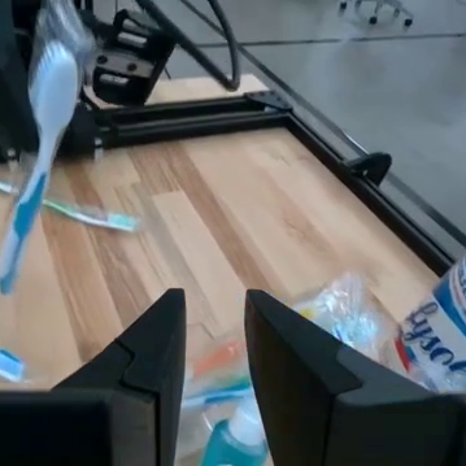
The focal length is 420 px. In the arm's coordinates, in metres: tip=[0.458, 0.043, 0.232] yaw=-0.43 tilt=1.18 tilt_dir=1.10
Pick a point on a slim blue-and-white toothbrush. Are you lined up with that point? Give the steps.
Slim blue-and-white toothbrush: at (55, 96)
Spot straight below the gripper: below the picture
Gap right in the picture ≈ -0.059 m
Gap up in the picture ≈ 0.092 m
Picture right, in the arm's axes = (cos(yaw), sin(yaw)) = (cos(-0.43), sin(-0.43)) = (0.909, -0.417)
Picture up, in the arm's axes = (-sin(yaw), cos(yaw)) = (0.417, 0.909)
Move = gap right × picture right + gap up × picture up = -0.059 × (0.909, -0.417) + 0.092 × (0.417, 0.909) = (-0.015, 0.108) m
New position = tip + move = (0.458, 0.043) + (-0.015, 0.108) = (0.443, 0.151) m
Length of the move = √((-0.015)² + 0.108²) = 0.109 m
Lined up (within 0.02 m)? 0.109 ≥ 0.02, so no
